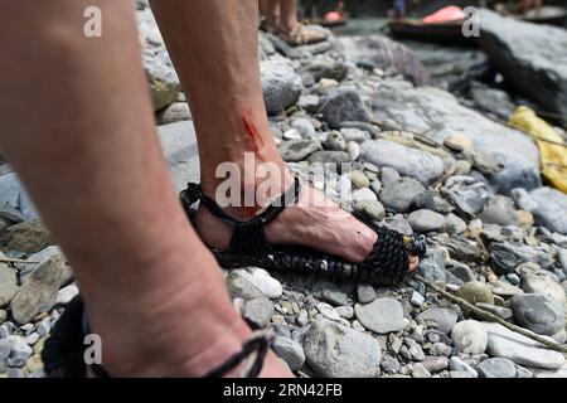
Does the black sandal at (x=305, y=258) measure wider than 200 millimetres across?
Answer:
no
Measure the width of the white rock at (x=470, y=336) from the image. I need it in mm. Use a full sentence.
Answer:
The breadth of the white rock at (x=470, y=336) is about 38 millimetres.
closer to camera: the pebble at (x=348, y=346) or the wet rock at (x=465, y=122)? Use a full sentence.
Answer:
In the comparison between the pebble at (x=348, y=346) and the wet rock at (x=465, y=122), the closer to the camera is the pebble.
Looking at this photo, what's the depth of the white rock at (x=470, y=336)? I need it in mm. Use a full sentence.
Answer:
The white rock at (x=470, y=336) is at a depth of 816 millimetres.
